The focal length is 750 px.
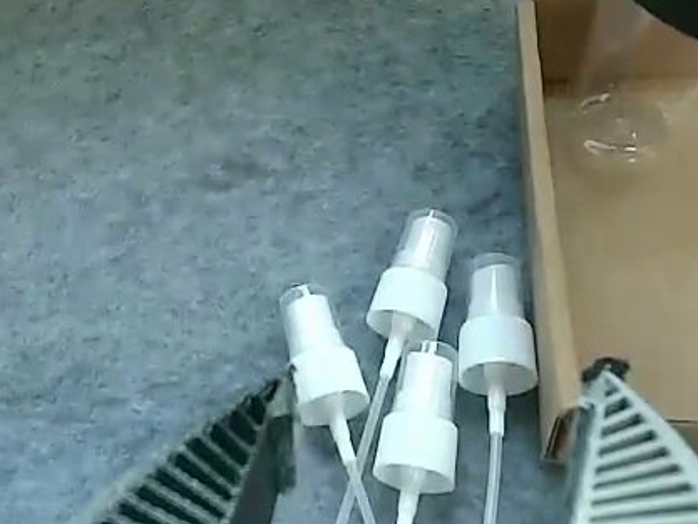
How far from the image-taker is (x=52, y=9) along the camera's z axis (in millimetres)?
357

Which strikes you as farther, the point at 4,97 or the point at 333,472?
the point at 4,97

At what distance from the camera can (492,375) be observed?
0.718 ft

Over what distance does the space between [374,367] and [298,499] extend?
4.7cm

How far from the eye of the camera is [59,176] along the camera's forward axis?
30.1 cm

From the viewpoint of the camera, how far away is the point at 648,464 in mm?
101

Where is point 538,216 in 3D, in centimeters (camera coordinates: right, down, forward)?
(5.3, -1.3, 21.6)

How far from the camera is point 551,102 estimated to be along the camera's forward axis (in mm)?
287

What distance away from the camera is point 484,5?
1.058 feet

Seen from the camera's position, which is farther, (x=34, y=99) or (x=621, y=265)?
(x=34, y=99)

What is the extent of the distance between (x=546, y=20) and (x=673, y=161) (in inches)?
2.58

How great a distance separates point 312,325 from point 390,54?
135mm

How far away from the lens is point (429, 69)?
307mm

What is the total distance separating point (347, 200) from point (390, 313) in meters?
0.062

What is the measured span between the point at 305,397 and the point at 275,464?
97 millimetres

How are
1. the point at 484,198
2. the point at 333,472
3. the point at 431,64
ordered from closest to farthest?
1. the point at 333,472
2. the point at 484,198
3. the point at 431,64

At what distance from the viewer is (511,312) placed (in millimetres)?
227

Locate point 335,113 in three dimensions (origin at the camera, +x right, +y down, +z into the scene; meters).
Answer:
(-0.005, -0.059, 0.301)

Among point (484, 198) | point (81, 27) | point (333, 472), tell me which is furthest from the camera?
point (81, 27)

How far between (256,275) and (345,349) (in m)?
0.050

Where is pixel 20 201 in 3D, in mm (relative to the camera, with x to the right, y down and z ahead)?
(-131, -24, 297)

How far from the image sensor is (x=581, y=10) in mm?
267

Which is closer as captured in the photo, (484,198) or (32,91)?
(484,198)
